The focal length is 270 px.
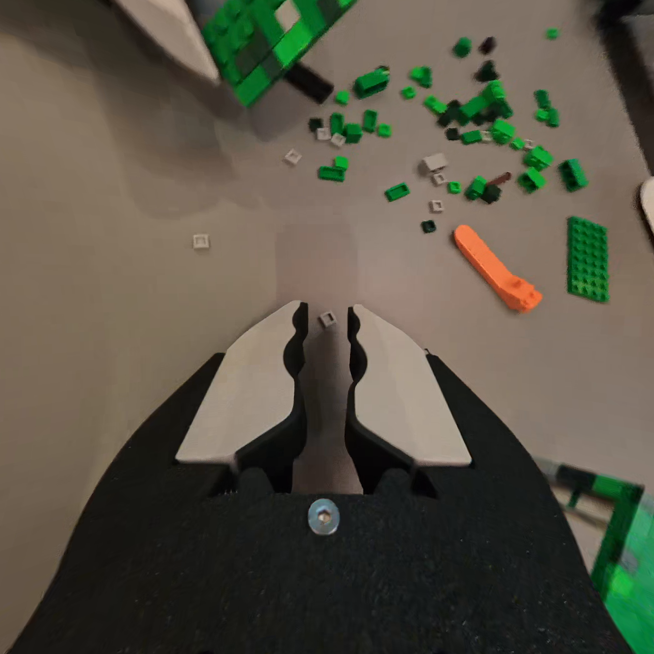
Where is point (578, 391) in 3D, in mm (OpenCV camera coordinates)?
(171, 44, 186)

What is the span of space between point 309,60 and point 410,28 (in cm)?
9.8

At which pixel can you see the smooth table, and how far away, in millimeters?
(106, 283), 143 millimeters

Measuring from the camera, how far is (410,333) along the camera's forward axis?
0.562 feet

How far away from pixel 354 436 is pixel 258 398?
28 mm

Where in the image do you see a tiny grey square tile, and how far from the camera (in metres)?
[327,319], 0.163 metres

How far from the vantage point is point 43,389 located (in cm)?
12.8

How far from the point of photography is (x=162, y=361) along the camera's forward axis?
14.1cm

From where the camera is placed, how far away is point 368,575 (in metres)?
0.043

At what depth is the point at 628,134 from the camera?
0.821 feet

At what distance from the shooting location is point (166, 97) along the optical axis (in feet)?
0.554

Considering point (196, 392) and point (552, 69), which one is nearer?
point (196, 392)

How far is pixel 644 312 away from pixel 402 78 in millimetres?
259

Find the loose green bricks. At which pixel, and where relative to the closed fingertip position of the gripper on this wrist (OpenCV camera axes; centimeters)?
(470,117), offset (10.8, -14.9, 6.4)

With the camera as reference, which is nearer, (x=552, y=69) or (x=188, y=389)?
(x=188, y=389)

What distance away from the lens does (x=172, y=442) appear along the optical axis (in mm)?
66

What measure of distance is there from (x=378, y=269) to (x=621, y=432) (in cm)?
19.9

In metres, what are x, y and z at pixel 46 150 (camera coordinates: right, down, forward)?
(-0.153, -0.096, 0.149)

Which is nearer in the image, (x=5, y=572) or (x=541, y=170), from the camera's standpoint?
(x=5, y=572)

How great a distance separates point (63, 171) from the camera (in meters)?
0.149
